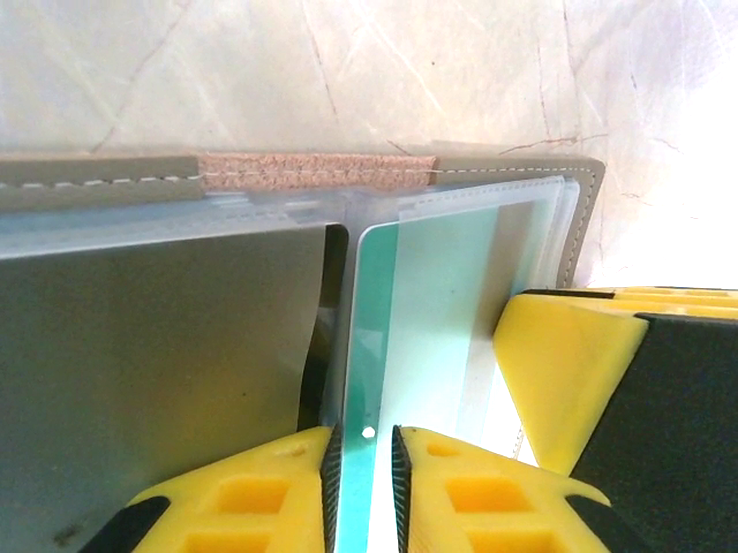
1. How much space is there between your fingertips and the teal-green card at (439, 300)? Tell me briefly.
Close to 1.3 in.
